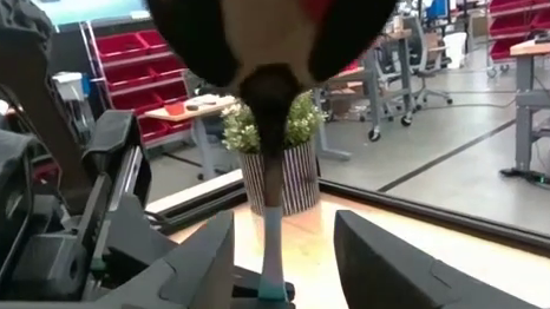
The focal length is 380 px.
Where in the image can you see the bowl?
(274, 27)

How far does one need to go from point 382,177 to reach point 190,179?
5.100ft

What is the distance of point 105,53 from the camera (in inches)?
139.03

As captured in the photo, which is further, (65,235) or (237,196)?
(237,196)

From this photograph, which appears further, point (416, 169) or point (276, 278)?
point (416, 169)

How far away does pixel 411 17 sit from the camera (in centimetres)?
380.3

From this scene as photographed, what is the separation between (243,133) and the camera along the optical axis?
585 mm

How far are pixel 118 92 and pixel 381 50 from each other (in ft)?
8.32

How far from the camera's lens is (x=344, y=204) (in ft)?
2.10

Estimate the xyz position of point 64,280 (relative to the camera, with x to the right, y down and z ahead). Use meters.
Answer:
(-0.073, 0.043, 0.125)

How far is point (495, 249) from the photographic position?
464 millimetres

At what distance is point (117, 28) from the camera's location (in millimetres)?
3628

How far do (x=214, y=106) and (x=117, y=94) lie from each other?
1437 millimetres

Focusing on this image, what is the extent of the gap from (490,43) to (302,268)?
214.94 inches

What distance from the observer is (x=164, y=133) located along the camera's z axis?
3.80m

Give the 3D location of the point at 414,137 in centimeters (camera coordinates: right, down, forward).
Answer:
(124.5, -15.3, 350.4)

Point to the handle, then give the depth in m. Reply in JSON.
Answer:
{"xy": [272, 245], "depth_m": 0.145}

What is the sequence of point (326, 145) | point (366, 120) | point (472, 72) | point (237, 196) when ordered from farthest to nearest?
point (472, 72) → point (366, 120) → point (326, 145) → point (237, 196)

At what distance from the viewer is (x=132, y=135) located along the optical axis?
0.642ft
